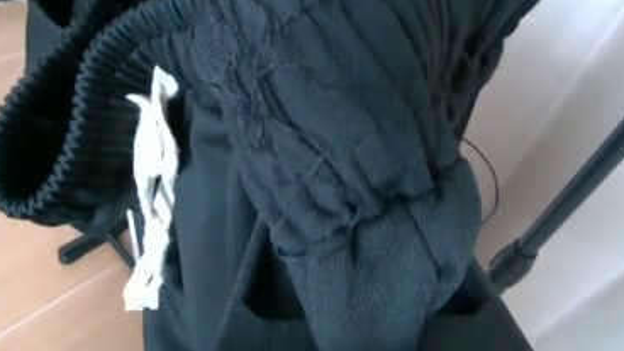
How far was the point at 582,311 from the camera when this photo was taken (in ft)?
2.979

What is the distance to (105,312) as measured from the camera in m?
1.260

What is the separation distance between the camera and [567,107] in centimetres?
73.9

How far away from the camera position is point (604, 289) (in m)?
0.858

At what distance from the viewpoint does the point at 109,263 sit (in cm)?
133.8

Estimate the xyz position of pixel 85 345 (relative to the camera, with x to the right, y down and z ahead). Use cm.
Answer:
(-50.4, 37.6, 120.2)

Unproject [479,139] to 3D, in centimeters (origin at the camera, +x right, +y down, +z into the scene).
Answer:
(25.0, -5.4, 82.4)

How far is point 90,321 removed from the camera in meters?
1.237

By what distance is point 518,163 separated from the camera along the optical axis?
0.853 meters

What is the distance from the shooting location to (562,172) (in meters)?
0.757

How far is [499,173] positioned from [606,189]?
19.5 centimetres

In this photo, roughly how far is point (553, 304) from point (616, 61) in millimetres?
457

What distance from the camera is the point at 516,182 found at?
0.857 meters

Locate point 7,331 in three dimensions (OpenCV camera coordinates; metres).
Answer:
(-0.670, 0.343, 1.181)

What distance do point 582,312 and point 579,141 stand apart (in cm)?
34.4

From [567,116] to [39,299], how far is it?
1155 mm
